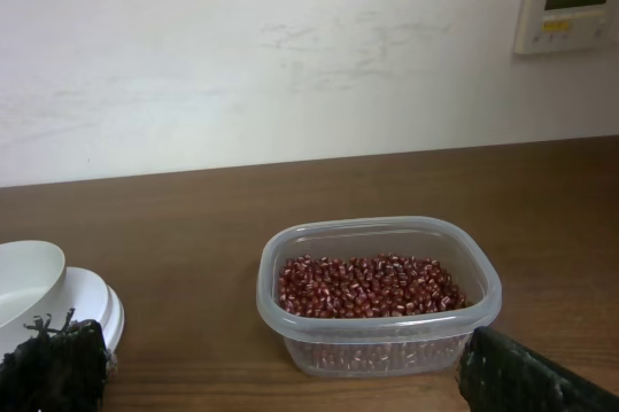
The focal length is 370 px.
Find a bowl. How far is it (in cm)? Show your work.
Position in the image: (391, 346)
Edges: (258, 303), (501, 290)
Apparent size = √((501 - 258)² + (303 - 290)²) = 243 px
Actual size ≈ 15.4 cm
Depth = focal length × actual size / apparent size = 370 × 15.4 / 243 = 23.4 cm
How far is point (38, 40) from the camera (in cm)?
53.4
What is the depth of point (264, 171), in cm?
60.1
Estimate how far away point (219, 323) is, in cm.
33.1
